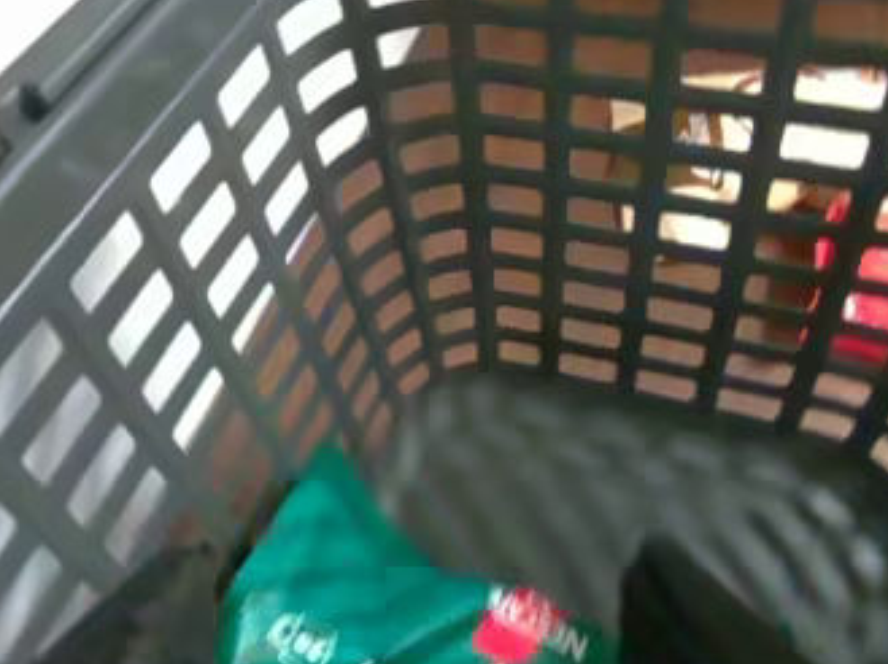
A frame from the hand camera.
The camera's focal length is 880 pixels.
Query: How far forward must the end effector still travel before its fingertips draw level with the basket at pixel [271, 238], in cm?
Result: 19.8 centimetres
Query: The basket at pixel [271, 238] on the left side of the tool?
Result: Yes
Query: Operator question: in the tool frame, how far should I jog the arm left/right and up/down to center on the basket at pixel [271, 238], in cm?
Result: Left 5.4 centimetres; down 4.5 centimetres
